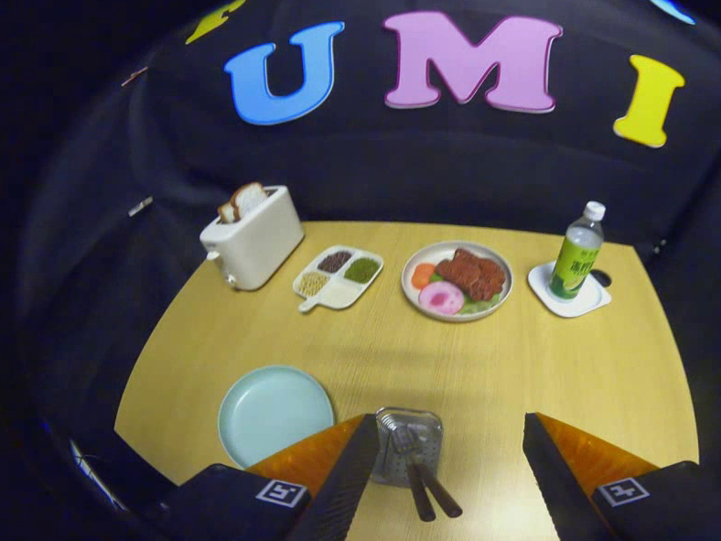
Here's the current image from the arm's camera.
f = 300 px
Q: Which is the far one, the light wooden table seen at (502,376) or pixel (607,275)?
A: My answer is pixel (607,275).
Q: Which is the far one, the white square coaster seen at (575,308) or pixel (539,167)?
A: My answer is pixel (539,167).
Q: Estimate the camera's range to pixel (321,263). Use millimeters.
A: Depth: 644 mm.
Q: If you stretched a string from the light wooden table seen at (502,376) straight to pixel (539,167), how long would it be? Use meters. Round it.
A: Best guess: 0.53 m.
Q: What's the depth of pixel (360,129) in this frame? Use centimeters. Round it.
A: 63 cm, roughly.
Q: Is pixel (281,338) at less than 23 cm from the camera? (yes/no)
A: No.
